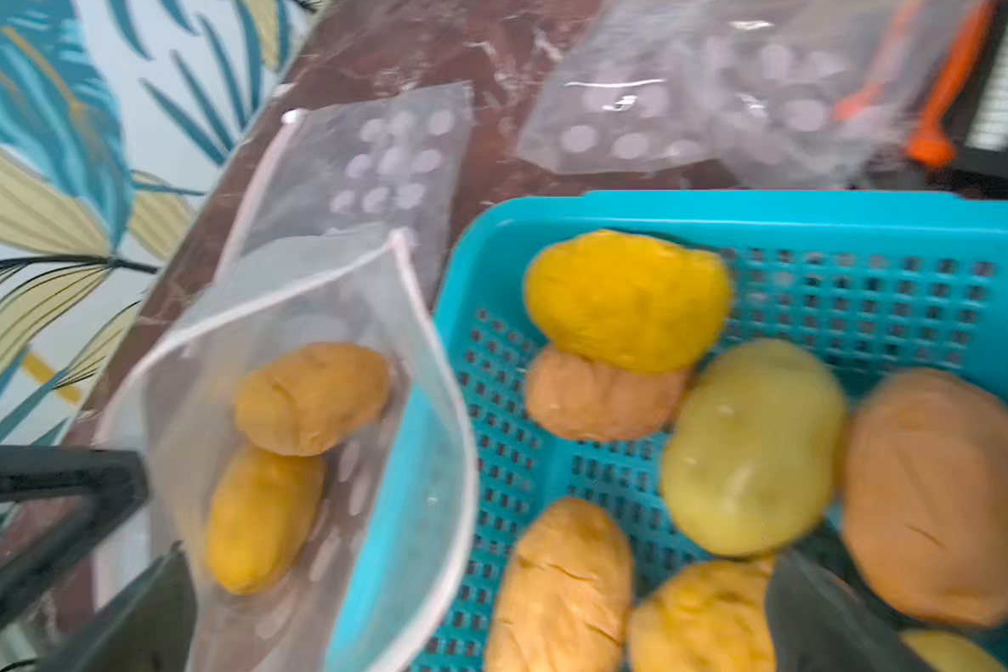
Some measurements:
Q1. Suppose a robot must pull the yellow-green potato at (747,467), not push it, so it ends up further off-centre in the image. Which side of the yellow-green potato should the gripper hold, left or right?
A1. Right

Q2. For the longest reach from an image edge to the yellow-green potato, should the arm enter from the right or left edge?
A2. Left

